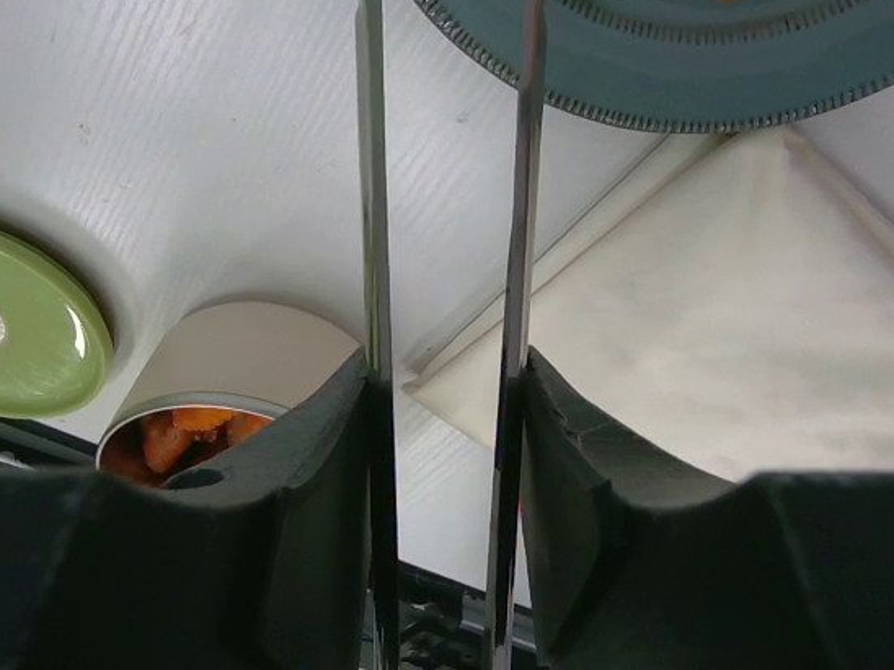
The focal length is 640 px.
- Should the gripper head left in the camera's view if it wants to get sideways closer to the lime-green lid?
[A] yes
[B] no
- [A]
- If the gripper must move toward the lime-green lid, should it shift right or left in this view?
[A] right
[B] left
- [B]
